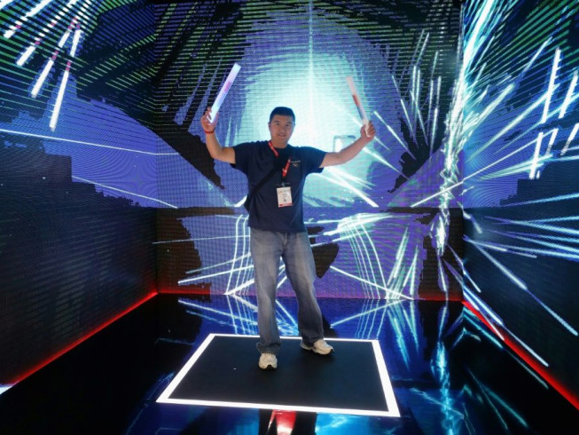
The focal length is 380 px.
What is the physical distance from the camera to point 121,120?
11.7 ft

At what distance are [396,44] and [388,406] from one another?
3.27 metres

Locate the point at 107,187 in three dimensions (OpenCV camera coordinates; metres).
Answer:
(-1.58, -0.26, 3.31)

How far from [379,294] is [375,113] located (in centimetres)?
187

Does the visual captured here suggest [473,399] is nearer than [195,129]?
Yes

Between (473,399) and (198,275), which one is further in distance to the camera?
(198,275)

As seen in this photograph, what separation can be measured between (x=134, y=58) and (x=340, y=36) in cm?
206

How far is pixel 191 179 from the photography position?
4.17m

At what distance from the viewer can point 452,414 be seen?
1.99 meters

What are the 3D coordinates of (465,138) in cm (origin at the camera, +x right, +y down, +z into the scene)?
(171, -76, 373)

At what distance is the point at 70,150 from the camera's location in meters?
2.84

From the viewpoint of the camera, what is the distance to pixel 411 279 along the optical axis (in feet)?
13.1

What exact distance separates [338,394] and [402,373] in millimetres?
505

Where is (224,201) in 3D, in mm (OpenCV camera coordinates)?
(-700, -178, 4133)

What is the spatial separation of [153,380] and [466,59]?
3819mm

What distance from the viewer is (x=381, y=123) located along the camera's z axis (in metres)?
3.88

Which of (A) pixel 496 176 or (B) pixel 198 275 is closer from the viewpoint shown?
(A) pixel 496 176

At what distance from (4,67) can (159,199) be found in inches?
81.6

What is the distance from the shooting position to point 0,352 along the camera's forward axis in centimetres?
223

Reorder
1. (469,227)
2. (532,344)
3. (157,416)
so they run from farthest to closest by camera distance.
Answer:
(469,227), (532,344), (157,416)

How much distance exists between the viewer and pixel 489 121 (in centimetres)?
316

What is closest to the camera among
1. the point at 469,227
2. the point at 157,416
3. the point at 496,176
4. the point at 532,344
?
the point at 157,416

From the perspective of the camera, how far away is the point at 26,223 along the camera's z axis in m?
2.43
